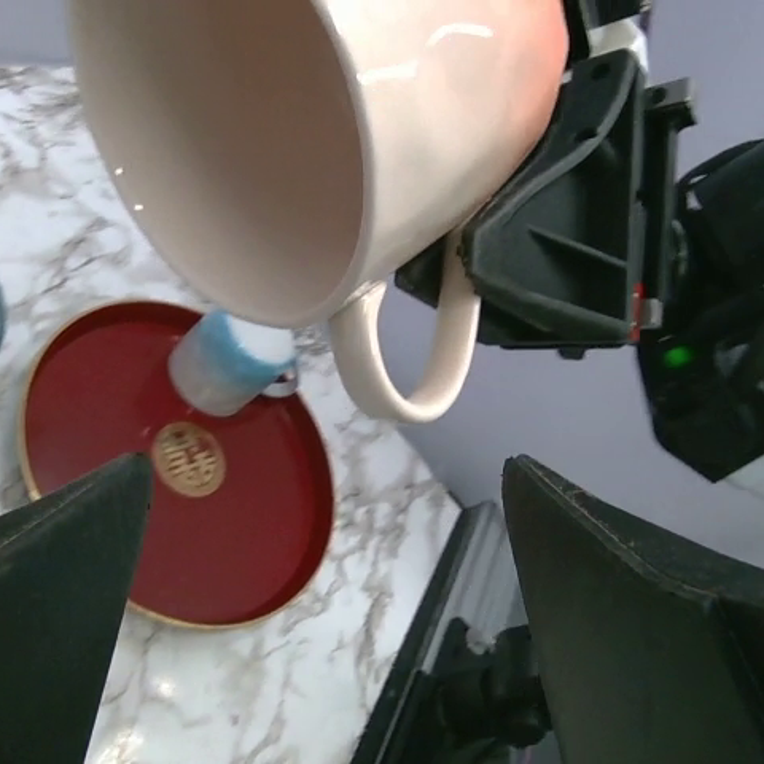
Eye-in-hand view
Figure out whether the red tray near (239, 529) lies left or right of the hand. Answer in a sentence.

For alignment with the red tray near (239, 529), the direction of travel is left.

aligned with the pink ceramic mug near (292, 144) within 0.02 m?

No.

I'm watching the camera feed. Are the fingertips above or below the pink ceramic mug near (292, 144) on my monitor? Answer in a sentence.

The fingertips appear below the pink ceramic mug near (292, 144) in the image.

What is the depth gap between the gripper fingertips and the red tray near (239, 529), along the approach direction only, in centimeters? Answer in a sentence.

Along the tool axis, the red tray near (239, 529) sits beyond the tool tip by 17.7 cm.

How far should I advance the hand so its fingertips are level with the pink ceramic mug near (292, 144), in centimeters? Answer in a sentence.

Along where the gripper points, the separation between its tips and the pink ceramic mug near (292, 144) is 7.6 cm.

